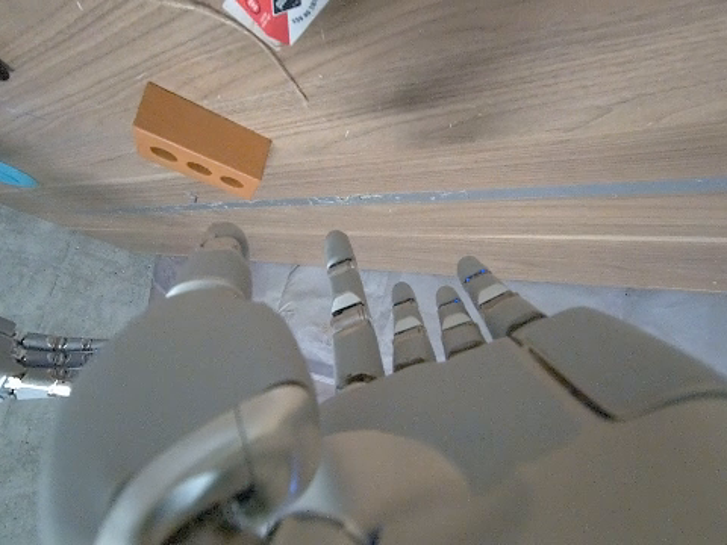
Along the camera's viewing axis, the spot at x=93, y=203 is 23.8 in out.
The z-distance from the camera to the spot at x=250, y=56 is 8.8 in.
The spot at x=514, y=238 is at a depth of 15.7 in.
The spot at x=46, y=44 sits 9.8 in from the camera.
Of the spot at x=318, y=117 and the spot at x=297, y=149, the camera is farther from the spot at x=297, y=149.
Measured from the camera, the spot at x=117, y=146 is 14.9 in away.
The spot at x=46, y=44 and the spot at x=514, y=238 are 17.8 in apart.
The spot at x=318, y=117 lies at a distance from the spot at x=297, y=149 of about 2.1 in.
